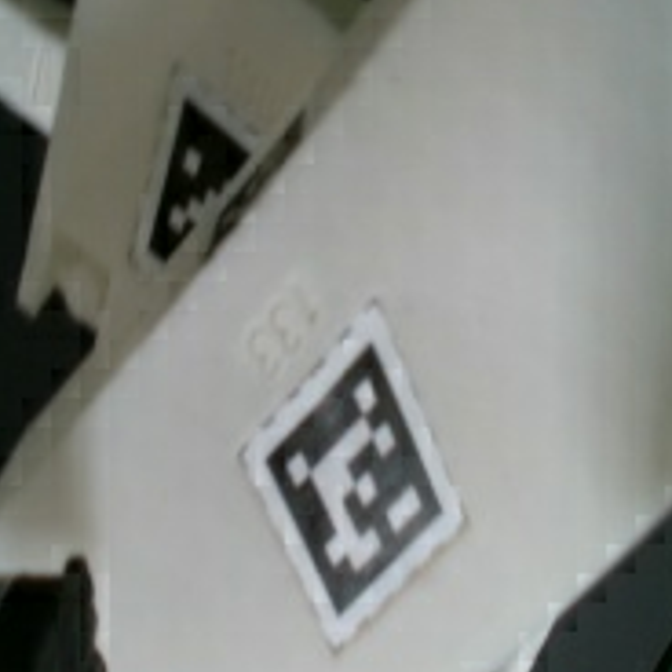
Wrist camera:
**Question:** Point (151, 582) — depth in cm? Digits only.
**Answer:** 9

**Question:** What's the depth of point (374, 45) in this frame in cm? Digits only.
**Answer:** 7

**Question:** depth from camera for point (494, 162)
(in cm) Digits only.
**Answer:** 8

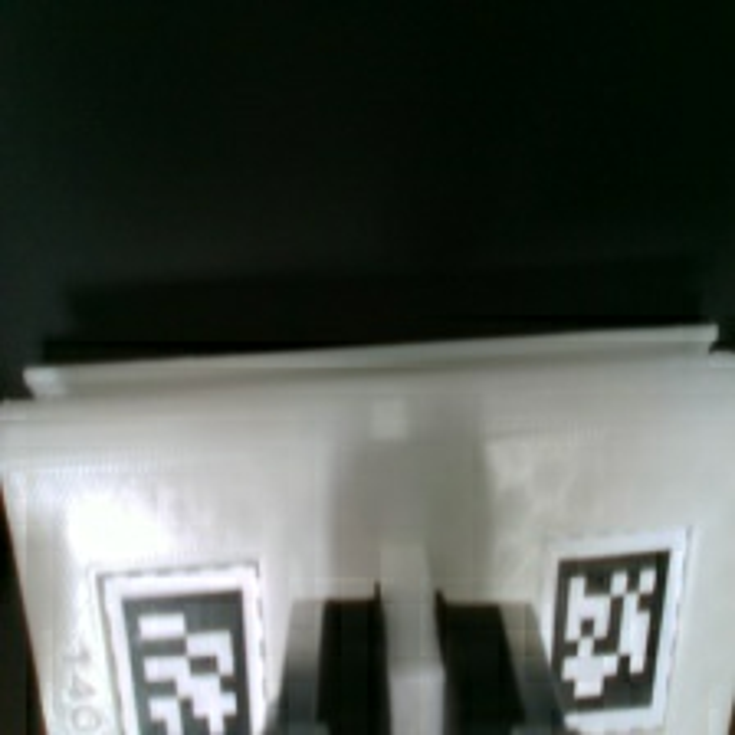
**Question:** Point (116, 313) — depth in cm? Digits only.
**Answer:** 10

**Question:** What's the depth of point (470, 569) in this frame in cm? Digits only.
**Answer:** 9

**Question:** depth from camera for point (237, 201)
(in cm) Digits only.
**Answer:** 10

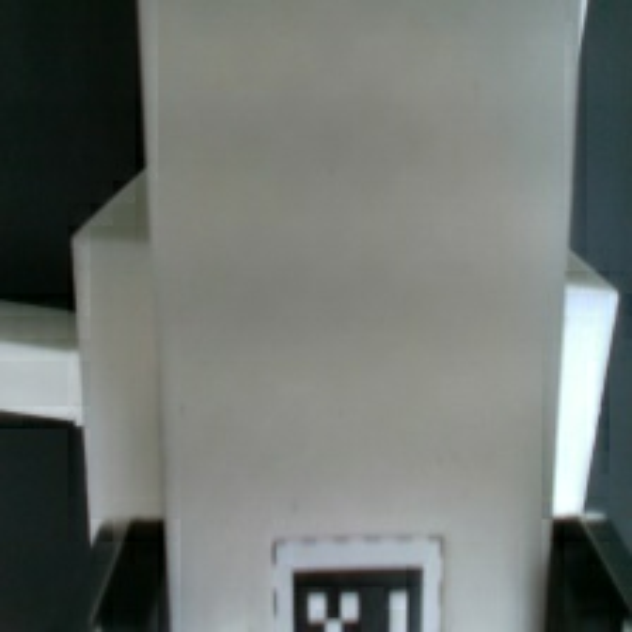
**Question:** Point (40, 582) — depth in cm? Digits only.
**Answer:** 26

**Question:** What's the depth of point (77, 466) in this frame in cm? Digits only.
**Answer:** 25

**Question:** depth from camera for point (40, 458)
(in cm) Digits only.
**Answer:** 24

